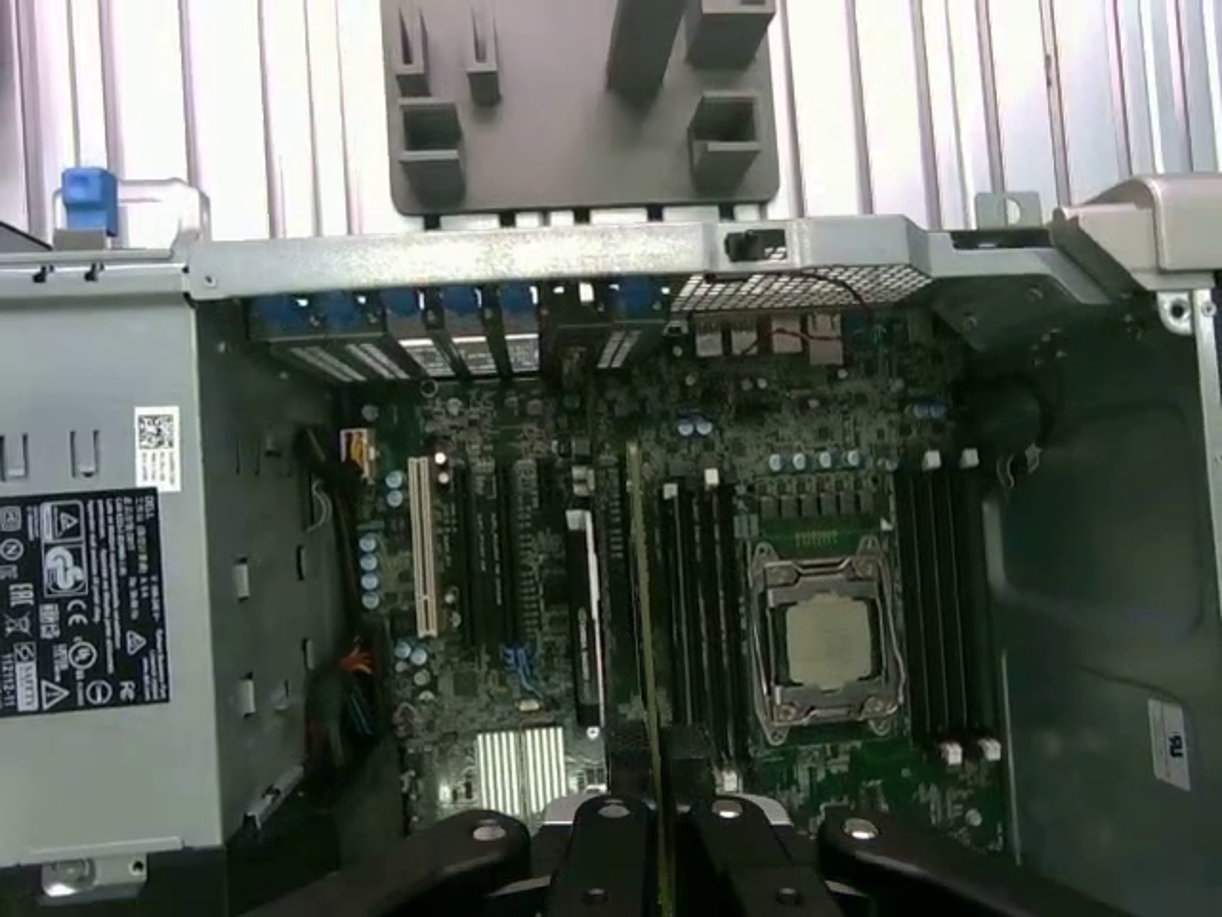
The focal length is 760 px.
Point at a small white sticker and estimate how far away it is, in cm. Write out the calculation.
Pixel: (159, 438)
Endpoints: (156, 408), (159, 490)
Span in the image = √((159 - 156)² + (490 - 408)²) = 82 px
Physical span ≈ 2.5 cm
Depth = focal length × physical span / span in the image = 760 × 2.5 / 82 = 23.2 cm
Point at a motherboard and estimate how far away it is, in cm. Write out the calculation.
Pixel: (701, 549)
Endpoints: (381, 618), (983, 577)
Span in the image = √((983 - 381)² + (618 - 577)²) = 603 px
Physical span ≈ 30.9 cm
Depth = focal length × physical span / span in the image = 760 × 30.9 / 603 = 38.9 cm
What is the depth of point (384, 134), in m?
0.398
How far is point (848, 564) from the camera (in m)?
0.387
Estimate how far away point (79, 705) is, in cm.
21.9
